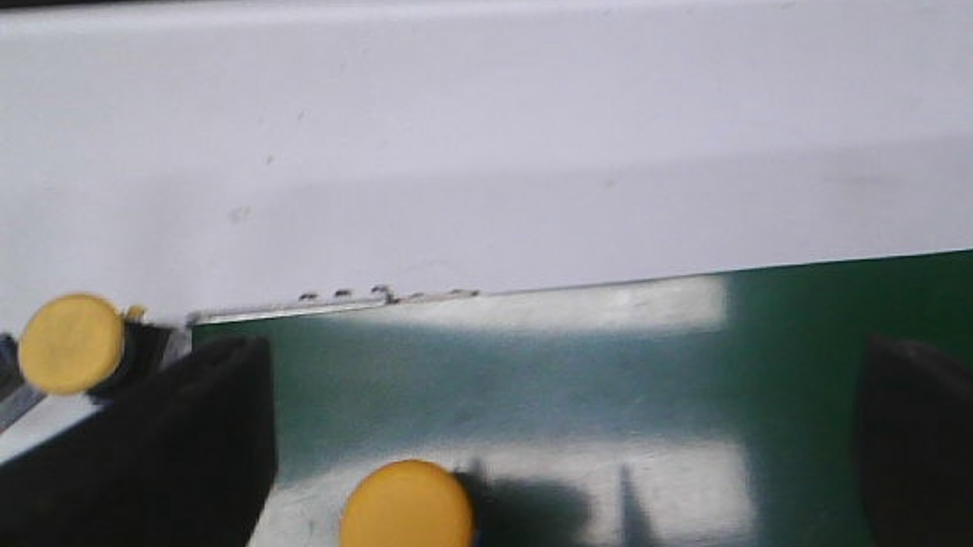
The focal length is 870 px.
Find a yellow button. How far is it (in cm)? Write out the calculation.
Pixel: (73, 340)
Endpoints: (20, 343), (123, 343)
Span in pixels = 123 − 20 = 103 px
Actual span ≈ 3.7 cm
Depth = focal length × actual span / span in pixels = 870 × 3.7 / 103 = 31.3 cm
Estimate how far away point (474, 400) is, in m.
0.33
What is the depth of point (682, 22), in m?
0.46
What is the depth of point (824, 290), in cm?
34.1
